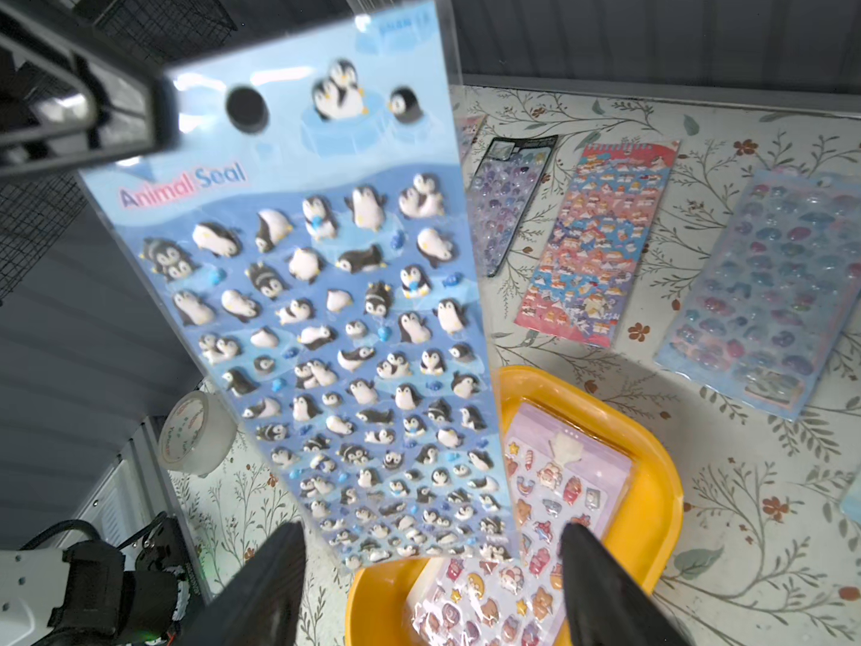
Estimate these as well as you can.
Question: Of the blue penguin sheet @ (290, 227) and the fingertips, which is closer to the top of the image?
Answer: The blue penguin sheet @ (290, 227).

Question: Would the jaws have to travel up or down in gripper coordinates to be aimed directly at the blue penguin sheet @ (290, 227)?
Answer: Up.

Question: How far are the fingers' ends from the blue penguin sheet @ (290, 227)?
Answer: 8.0 cm.

